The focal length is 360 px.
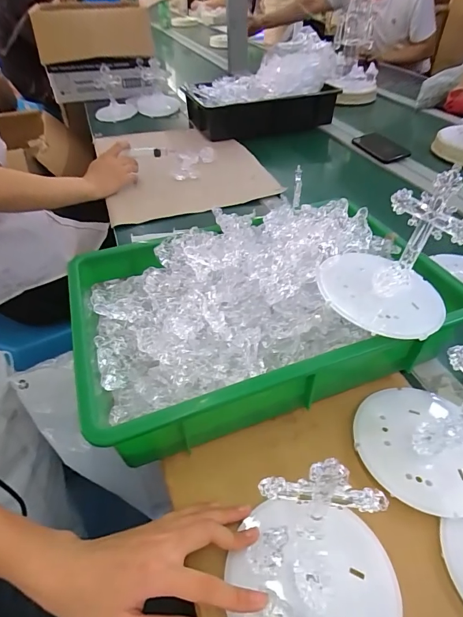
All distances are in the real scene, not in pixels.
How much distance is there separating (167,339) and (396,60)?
5.992 ft

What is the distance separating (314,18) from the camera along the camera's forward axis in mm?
1578

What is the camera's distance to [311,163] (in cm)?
110.5

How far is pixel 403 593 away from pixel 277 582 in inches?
3.86

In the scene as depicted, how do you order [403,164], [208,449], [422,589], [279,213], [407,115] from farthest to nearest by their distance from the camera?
1. [407,115]
2. [403,164]
3. [279,213]
4. [208,449]
5. [422,589]

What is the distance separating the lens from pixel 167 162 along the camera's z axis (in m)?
0.844

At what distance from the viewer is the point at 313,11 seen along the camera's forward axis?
1519 millimetres

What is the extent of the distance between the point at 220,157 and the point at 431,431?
78.8 cm

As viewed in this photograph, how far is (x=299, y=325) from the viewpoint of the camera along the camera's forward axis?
375 millimetres

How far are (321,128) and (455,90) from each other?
411 mm

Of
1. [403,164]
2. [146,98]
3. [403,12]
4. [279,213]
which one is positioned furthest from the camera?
[403,12]

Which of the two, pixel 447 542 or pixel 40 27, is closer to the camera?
pixel 447 542

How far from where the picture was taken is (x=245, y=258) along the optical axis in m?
0.412

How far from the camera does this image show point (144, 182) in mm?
882

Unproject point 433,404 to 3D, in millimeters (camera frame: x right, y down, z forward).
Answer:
(216, 103, 391)

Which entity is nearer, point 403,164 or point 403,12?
point 403,164

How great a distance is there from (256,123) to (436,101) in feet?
1.859

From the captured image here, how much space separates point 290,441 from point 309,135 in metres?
0.970

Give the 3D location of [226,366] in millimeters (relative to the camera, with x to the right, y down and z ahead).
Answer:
(-5, 58, 365)

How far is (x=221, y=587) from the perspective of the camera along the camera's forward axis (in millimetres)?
260

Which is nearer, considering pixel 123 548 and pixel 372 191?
pixel 123 548

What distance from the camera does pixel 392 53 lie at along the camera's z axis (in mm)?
1566

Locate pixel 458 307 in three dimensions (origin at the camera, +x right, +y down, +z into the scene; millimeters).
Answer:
(239, -2, 383)
